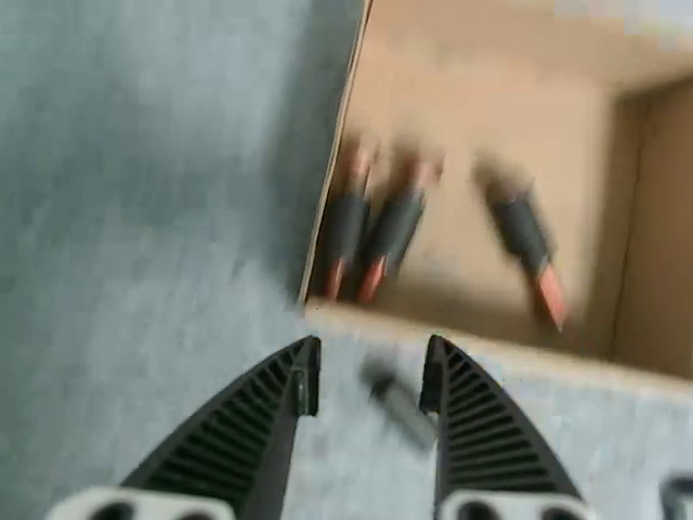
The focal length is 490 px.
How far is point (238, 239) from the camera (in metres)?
0.228

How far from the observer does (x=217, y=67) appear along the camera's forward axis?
0.237 m

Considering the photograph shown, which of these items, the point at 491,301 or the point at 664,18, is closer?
the point at 491,301

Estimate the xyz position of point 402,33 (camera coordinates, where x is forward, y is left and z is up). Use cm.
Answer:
(24.1, -2.1, 11.2)

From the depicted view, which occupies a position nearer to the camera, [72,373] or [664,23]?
[72,373]

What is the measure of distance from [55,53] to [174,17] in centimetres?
5.7

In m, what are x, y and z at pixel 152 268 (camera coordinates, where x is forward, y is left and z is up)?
(0.221, 0.094, -0.004)

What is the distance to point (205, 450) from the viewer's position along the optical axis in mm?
87

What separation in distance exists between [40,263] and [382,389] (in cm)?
16.1

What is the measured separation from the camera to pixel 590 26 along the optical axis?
0.696ft

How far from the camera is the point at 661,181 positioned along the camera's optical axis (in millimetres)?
235

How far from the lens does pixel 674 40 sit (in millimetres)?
213

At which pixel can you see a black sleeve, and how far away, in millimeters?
[395,402], 219 millimeters

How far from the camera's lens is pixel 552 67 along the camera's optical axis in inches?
9.74

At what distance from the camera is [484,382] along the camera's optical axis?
10.8 cm

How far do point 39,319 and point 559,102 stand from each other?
0.891 ft

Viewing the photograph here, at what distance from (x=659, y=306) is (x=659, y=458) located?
0.082 m

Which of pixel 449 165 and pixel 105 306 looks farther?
pixel 449 165
